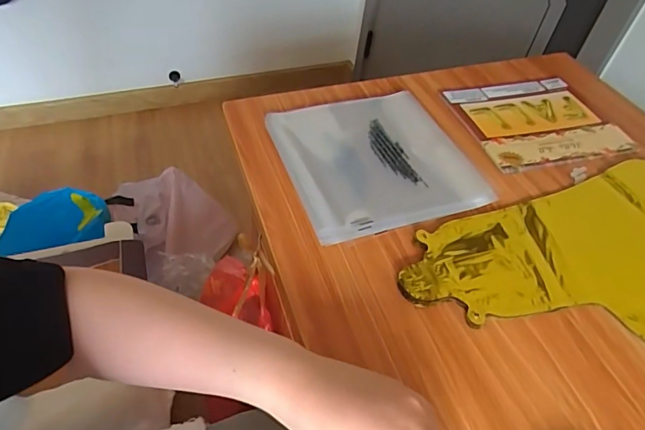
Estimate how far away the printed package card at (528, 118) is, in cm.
61.4
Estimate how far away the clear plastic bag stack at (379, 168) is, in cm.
55.5
